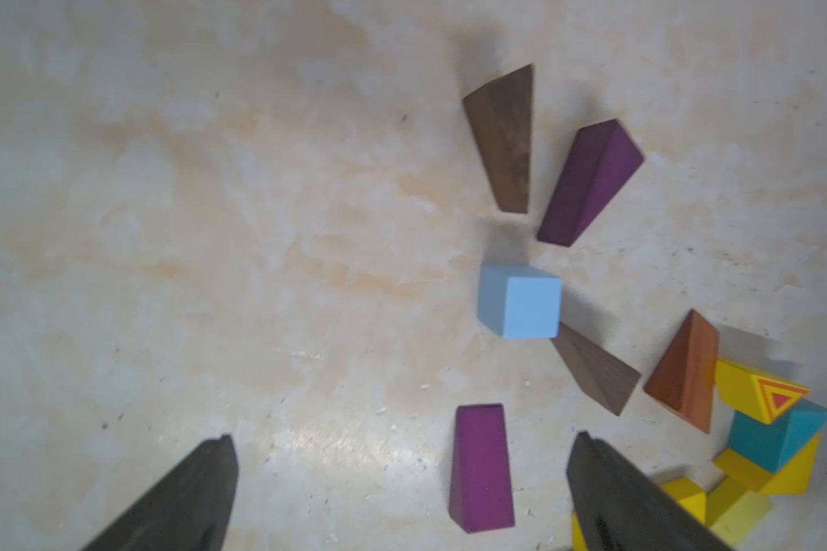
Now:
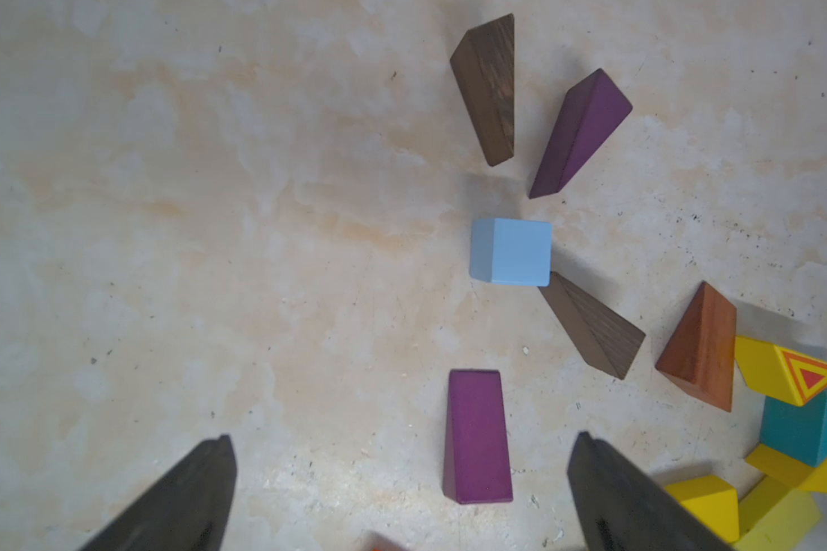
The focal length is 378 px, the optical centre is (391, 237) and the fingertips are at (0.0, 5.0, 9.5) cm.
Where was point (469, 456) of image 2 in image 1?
[474, 482]
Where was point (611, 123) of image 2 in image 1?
[623, 177]
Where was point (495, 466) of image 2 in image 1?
[498, 488]
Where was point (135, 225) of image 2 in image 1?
[136, 288]
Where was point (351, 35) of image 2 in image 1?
[359, 74]
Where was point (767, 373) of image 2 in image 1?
[741, 393]
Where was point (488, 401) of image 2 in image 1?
[492, 431]
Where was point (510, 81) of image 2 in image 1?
[527, 136]
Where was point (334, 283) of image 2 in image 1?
[345, 334]
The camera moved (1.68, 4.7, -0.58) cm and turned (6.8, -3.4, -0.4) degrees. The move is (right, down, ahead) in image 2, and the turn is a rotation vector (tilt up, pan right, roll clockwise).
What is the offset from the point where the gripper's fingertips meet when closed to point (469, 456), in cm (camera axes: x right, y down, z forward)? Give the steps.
In image 1: (474, 482)
Lens distortion: small
With the camera's turn undone = (474, 482) rotated by (-6.8, 3.4, 0.4) degrees = (505, 557)
Disparity in y = 557 - 456 = 101 px
Pixels from centre = 557 - 237 = 320 px
Depth = (focal length · move down - pixels from centre · move ahead) / disparity = (378 · 4.7 - 320 · (-0.58)) / 101 = (1776.6 - (-185.6)) / 101 = 1962.2 / 101 = 19.4 cm
Right of the camera ≈ 4.0 cm
Down from the camera ≈ 10.5 cm
Offset = (right, down, depth) - fingertips = (4.0, 10.5, 19.4) - (0.0, 5.0, 9.5) = (4.0, 5.5, 9.9) cm
Between the fingers? no
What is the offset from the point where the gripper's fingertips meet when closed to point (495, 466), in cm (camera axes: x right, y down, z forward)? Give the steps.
In image 1: (498, 488)
Lens distortion: small
With the camera's turn undone = (498, 488) rotated by (-6.8, 3.4, 0.4) degrees = (532, 566)
Disparity in y = 566 - 466 = 100 px
Pixels from centre = 566 - 237 = 329 px
Depth = (focal length · move down - pixels from centre · move ahead) / disparity = (378 · 4.7 - 329 · (-0.58)) / 100 = (1776.6 - (-190.82)) / 100 = 1967.42 / 100 = 19.7 cm
Right of the camera ≈ 5.4 cm
Down from the camera ≈ 11.1 cm
Offset = (right, down, depth) - fingertips = (5.4, 11.1, 19.7) - (0.0, 5.0, 9.5) = (5.4, 6.1, 10.2) cm
Between the fingers? no
